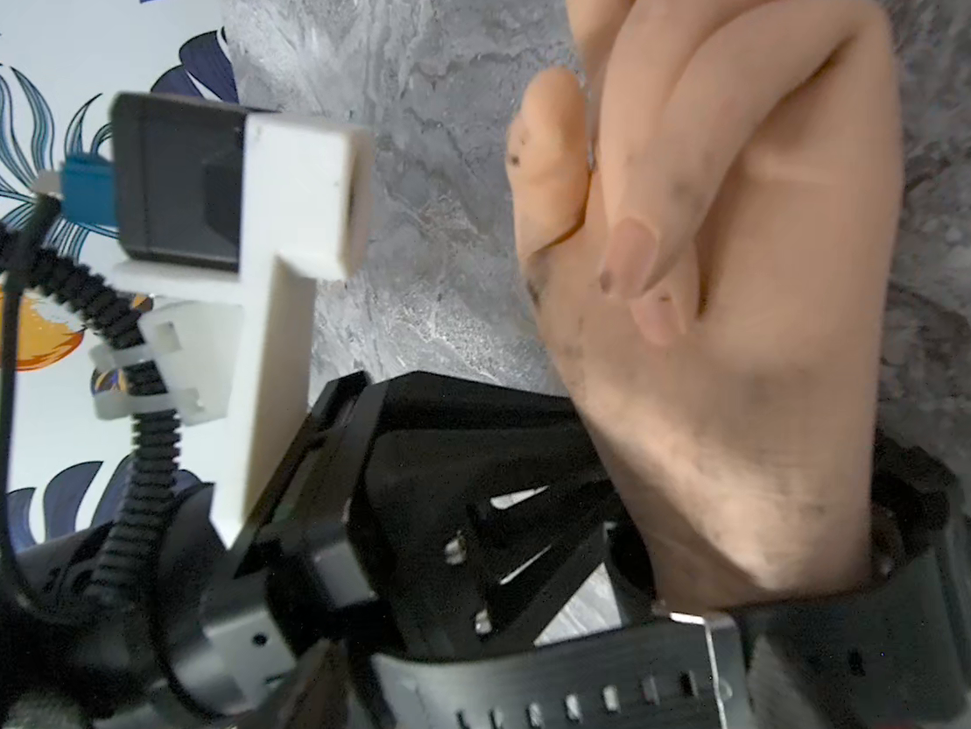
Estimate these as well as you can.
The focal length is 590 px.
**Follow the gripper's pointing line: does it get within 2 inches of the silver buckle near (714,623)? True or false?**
True

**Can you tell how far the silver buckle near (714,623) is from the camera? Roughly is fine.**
4 inches

